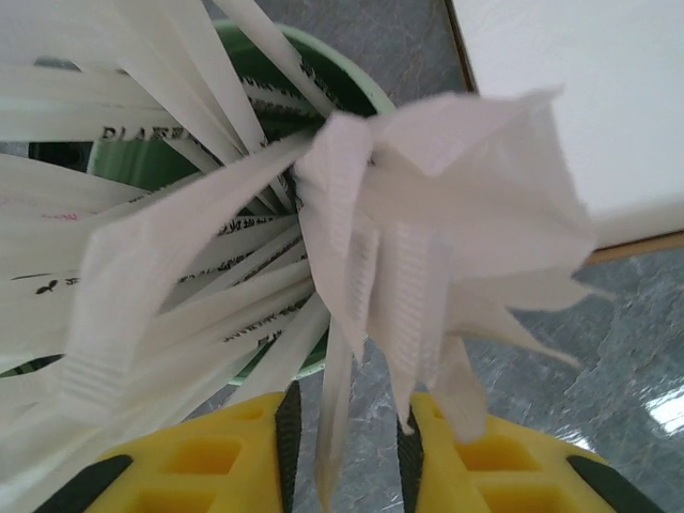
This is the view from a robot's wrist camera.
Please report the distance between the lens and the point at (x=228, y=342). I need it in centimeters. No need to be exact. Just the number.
12
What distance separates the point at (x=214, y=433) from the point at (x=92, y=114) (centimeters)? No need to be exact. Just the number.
7
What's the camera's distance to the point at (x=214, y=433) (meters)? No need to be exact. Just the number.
0.07
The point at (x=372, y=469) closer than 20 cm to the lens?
No.
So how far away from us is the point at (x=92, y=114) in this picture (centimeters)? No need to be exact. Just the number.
9
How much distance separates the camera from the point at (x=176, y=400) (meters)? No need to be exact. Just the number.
0.11
